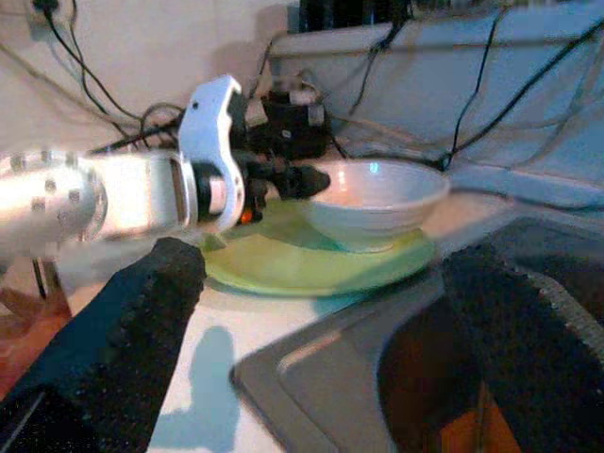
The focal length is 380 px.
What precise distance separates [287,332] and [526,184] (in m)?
0.405

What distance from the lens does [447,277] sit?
0.099 meters

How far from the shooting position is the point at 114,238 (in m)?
0.225

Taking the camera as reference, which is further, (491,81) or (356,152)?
(356,152)

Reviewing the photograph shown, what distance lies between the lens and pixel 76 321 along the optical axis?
0.210 feet

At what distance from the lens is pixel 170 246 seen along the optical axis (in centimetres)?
9.3

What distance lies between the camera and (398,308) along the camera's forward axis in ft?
0.969

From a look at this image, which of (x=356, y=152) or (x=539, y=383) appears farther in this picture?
(x=356, y=152)

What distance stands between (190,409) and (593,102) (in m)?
0.496

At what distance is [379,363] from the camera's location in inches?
9.70

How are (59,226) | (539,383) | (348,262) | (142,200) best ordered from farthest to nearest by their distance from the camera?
(348,262) > (142,200) > (59,226) > (539,383)

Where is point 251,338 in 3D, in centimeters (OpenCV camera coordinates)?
(-3.3, 8.0, 26.8)

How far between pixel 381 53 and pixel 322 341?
0.527 m

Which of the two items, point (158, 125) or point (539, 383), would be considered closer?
point (539, 383)

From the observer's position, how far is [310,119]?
723mm

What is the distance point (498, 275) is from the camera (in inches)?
3.15

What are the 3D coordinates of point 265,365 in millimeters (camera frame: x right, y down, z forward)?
(-21, 88, 238)

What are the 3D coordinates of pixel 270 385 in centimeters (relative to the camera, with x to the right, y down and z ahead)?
(-1.7, 9.4, 22.4)

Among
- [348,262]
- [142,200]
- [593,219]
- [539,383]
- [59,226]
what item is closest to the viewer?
[539,383]

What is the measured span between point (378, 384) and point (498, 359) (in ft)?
0.554

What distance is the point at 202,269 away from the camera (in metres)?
0.102

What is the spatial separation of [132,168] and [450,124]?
475 mm

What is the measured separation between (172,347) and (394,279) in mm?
255
